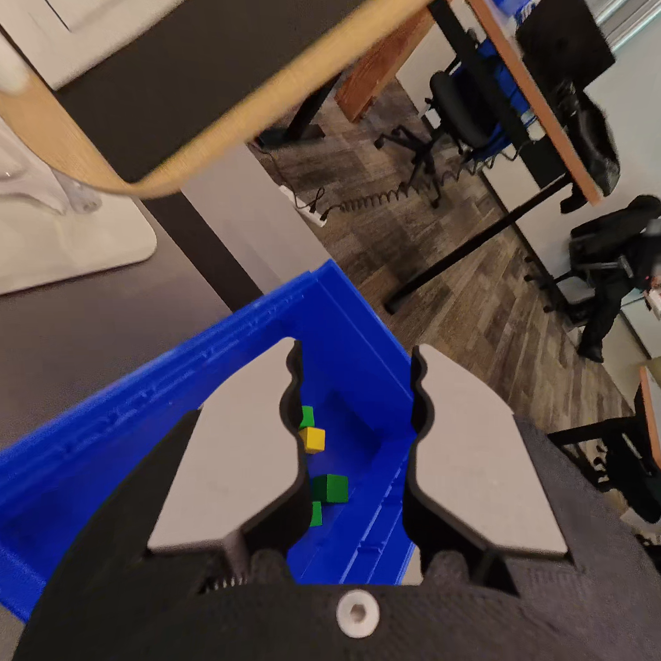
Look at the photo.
Taking depth into account, what's the distance between the surface at (132, 383) and the surface at (406, 9)? (in m) Just the number.
Answer:
0.219
How far is the surface at (143, 22) away from the surface at (44, 35)? (in m) Just the number.
Answer:
0.038
From where the camera is, is the surface at (389, 377) the more distant one compared to the surface at (132, 383)? Reply YES or NO.
Answer:
YES
I'd like the distance from the camera to the surface at (455, 637). (in m) Just the number.
Answer:
0.042
